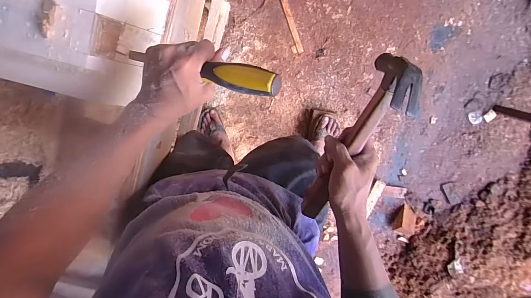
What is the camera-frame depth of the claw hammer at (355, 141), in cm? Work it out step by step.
Edge pixels: (398, 56), (314, 218)
Actual size parallel to the image plane ~ 27.1 cm
Size in the image = sqrt((398 - 314)**2 + (218 - 56)**2) = 182 px
Focal length ~ 290 px
Distance from the camera = focal length * actual size / size in the image = 290 * 27.1 / 182 = 43.2 cm
